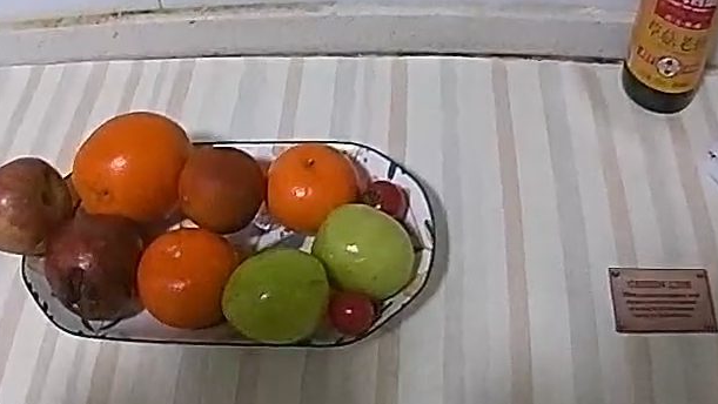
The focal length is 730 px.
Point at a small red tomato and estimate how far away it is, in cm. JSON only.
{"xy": [350, 312], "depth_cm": 41.1}
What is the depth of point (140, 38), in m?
0.598
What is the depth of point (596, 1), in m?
0.540
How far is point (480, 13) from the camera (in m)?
0.554
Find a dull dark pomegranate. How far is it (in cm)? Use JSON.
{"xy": [94, 266], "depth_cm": 41.8}
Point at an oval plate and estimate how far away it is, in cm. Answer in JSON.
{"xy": [421, 266], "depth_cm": 44.2}
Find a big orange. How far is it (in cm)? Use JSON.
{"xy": [129, 163], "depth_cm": 44.9}
